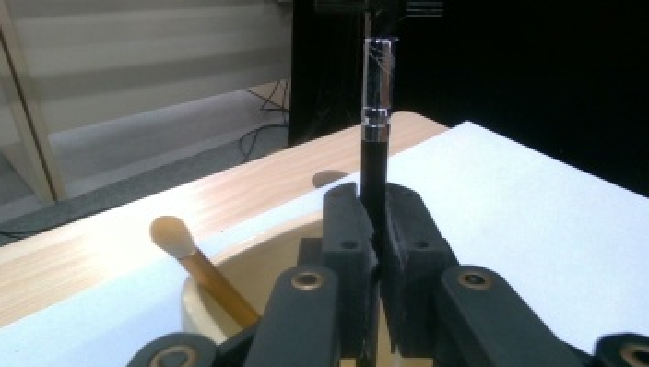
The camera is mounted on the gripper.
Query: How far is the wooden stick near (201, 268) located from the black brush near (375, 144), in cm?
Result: 7 centimetres
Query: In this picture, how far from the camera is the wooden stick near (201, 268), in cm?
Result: 12 centimetres
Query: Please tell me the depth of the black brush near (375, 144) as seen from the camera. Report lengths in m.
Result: 0.09 metres
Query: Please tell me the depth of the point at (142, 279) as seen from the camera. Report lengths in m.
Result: 0.26 metres
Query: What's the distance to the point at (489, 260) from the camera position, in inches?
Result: 13 inches
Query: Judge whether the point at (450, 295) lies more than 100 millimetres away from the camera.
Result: no
